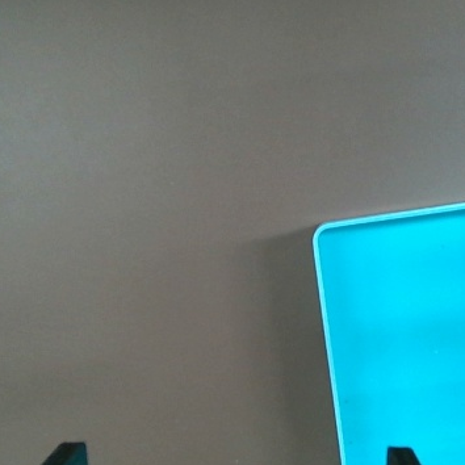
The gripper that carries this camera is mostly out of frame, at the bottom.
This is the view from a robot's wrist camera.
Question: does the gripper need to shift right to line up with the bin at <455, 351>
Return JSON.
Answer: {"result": true}

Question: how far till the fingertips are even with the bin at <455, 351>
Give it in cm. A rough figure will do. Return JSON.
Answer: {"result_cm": 38}

